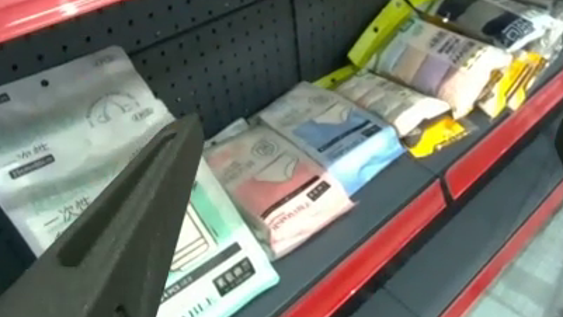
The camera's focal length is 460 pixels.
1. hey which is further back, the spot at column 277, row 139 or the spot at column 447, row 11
the spot at column 447, row 11
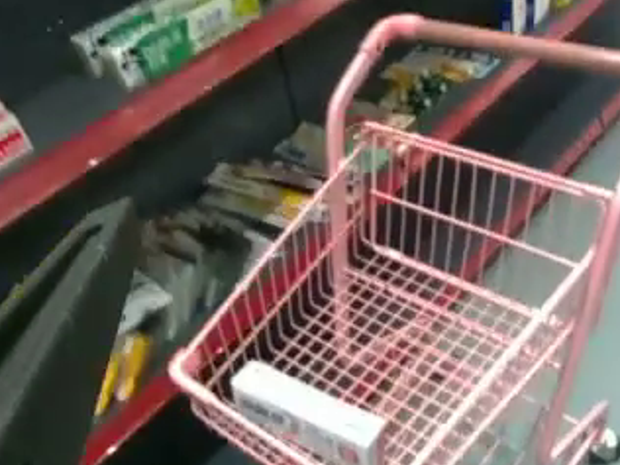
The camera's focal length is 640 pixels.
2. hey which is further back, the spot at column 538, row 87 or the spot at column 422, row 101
the spot at column 538, row 87
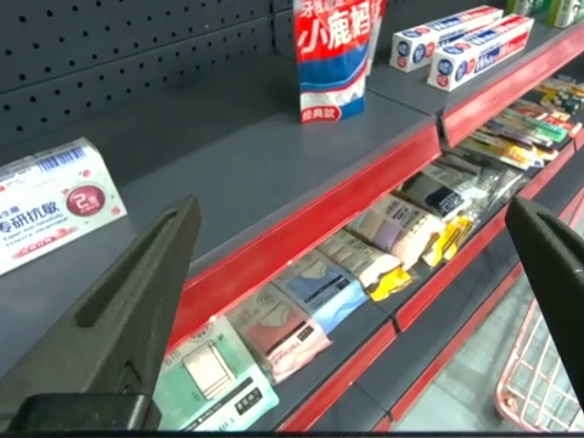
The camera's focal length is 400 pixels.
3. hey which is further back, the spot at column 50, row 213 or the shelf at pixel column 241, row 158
the shelf at pixel column 241, row 158
